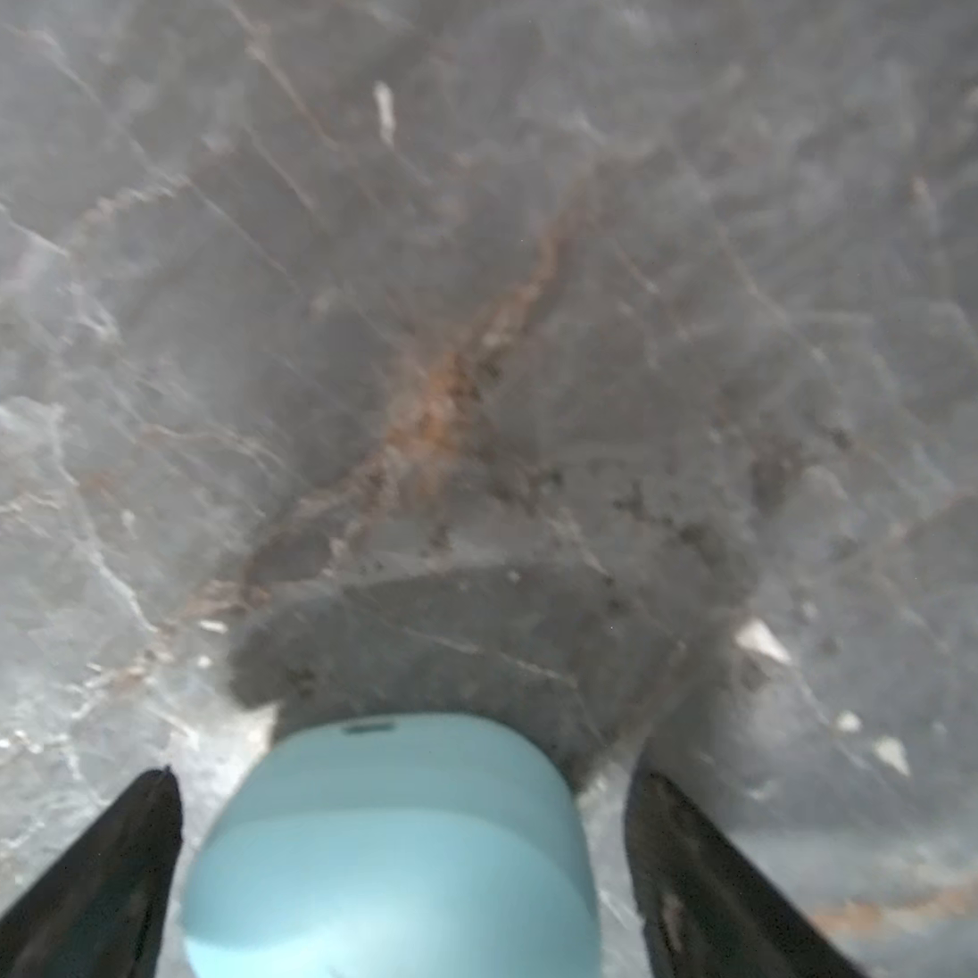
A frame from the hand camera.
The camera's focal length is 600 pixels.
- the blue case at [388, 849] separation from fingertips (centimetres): 2
